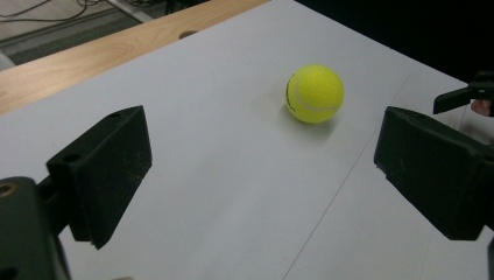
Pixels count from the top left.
1. Teleop here, how wide is the ball at pixel (315, 92) so I can set the jaws? Tell me briefly.
The ball at pixel (315, 92) is approximately 63 millimetres in width.
2. Tell me how far into the scene the ball at pixel (315, 92) sits, measured from the camera. Tell me briefly.
From the viewpoint of this photo, the ball at pixel (315, 92) is 267 millimetres away.
